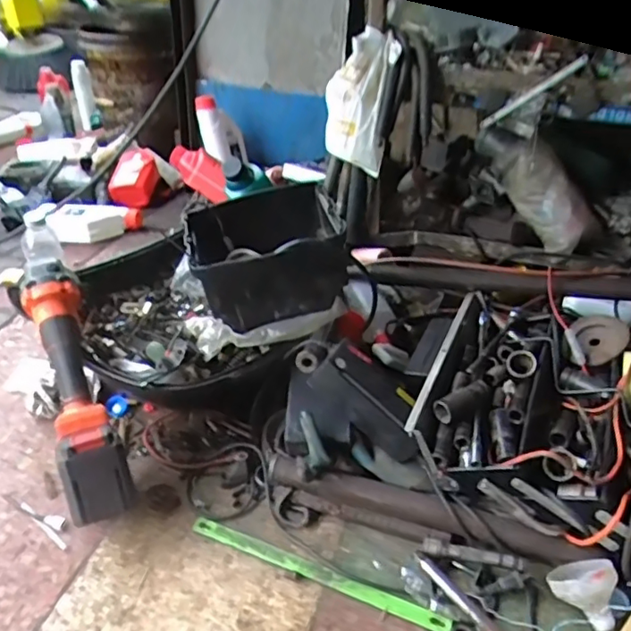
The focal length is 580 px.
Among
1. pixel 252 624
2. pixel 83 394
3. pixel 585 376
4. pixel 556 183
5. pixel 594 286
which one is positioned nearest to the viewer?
pixel 252 624

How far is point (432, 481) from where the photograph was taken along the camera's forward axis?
0.762 meters

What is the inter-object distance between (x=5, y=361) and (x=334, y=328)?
0.584 m

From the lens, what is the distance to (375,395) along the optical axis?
0.761 metres

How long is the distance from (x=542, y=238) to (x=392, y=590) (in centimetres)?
72.9

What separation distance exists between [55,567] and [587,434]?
0.701 meters

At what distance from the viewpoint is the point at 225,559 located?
0.718m

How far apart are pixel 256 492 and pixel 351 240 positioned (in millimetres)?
582

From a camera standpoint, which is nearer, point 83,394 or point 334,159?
point 83,394

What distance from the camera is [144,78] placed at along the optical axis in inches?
65.85

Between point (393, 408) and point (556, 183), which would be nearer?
point (393, 408)

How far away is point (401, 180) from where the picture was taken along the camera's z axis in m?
1.298

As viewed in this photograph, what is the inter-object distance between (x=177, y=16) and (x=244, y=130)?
0.303 m

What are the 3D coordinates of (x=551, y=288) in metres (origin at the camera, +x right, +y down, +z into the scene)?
(0.398, -0.046, 0.976)

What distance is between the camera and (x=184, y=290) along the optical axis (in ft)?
3.405

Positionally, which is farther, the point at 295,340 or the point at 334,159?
the point at 334,159

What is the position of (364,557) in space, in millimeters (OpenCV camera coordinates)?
(61, 304, 726)

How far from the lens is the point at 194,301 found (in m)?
1.030

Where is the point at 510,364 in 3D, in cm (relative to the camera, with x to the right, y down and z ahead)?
(29.0, 7.2, 85.8)

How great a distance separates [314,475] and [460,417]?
20.8 centimetres

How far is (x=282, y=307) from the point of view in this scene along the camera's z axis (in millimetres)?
869

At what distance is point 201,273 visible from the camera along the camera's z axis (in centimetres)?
81.2

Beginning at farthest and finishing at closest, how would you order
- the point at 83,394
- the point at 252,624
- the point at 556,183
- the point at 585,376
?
the point at 556,183
the point at 585,376
the point at 83,394
the point at 252,624
